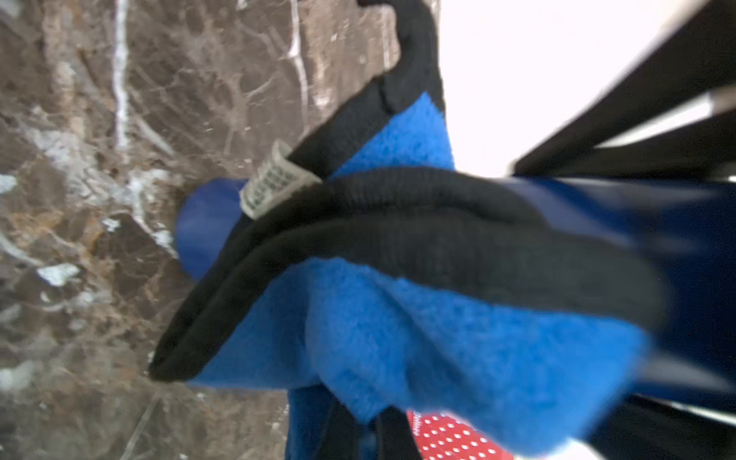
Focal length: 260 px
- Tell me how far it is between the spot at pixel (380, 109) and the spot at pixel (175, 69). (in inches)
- 5.5 inches
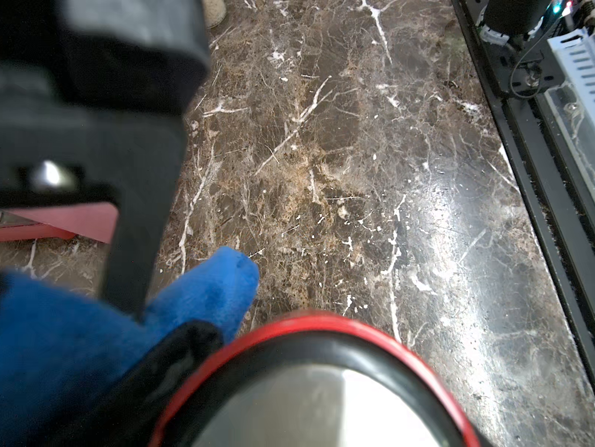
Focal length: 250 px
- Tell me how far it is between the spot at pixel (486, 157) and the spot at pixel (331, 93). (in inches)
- 8.2 inches
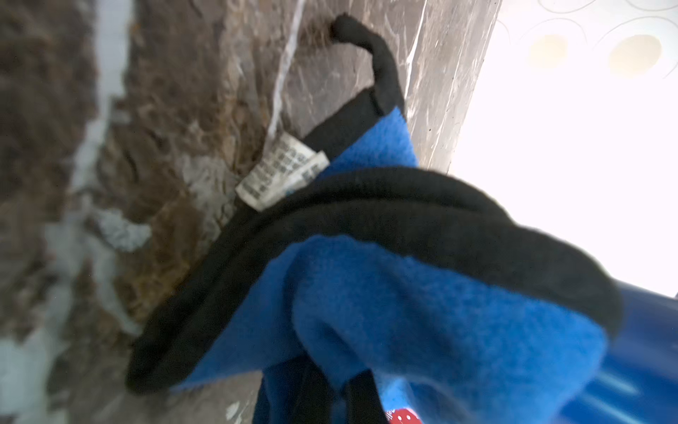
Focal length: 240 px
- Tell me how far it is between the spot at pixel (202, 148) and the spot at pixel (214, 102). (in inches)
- 0.5 inches
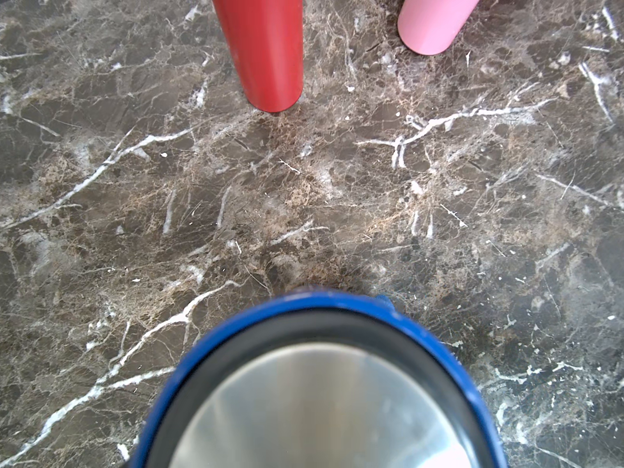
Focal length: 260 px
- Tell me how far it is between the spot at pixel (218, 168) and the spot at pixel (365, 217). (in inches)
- 6.3 inches
